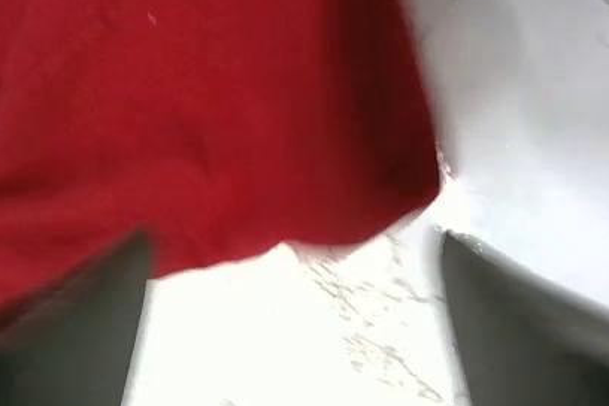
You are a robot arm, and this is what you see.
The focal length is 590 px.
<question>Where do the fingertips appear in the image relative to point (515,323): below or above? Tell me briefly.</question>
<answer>The fingertips appear above point (515,323) in the image.</answer>
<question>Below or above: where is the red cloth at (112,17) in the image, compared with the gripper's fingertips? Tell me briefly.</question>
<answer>In the image, the red cloth at (112,17) is above the gripper's fingertips.</answer>
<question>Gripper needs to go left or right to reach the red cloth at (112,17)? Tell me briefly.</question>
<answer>Hmm, left.</answer>
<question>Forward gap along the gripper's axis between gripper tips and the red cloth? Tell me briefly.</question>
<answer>The red cloth is 111 mm ahead.</answer>
